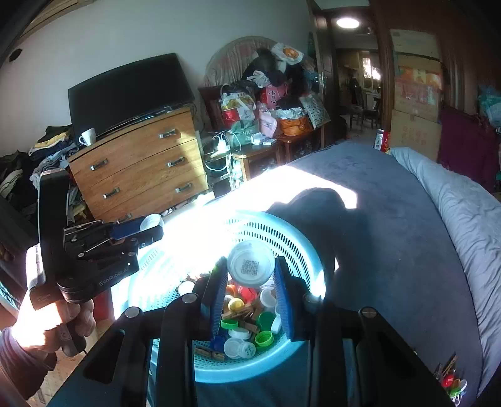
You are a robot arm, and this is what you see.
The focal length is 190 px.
Q1. Which lies at a shorter distance from the camera: the white QR-printed cap at (251, 260) or the green cap at (228, 324)?
A1. The white QR-printed cap.

Q2. open gripper how much for the white QR-printed cap at (251, 260)?
A2. 1.1 inches.

